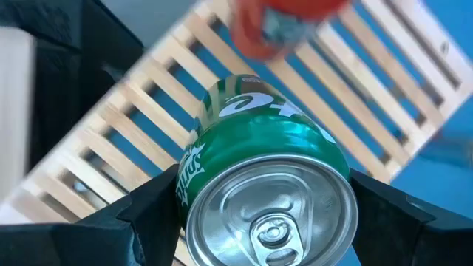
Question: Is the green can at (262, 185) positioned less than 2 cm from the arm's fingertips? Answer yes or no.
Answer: No.

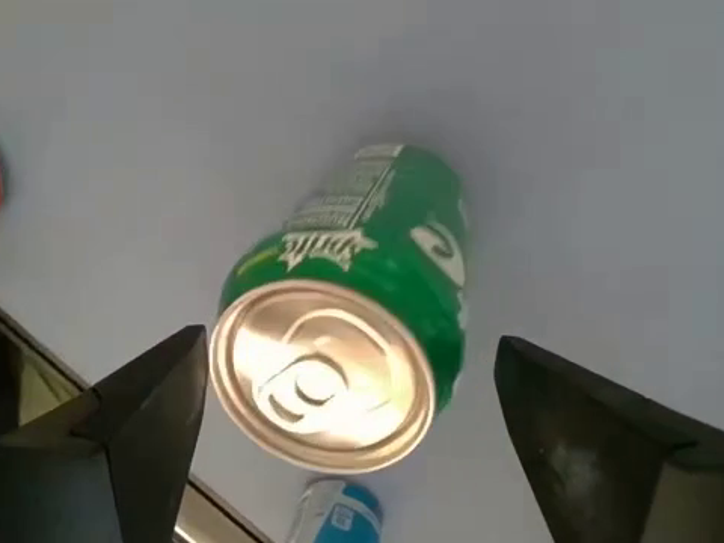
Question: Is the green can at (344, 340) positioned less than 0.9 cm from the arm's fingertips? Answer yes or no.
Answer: No.

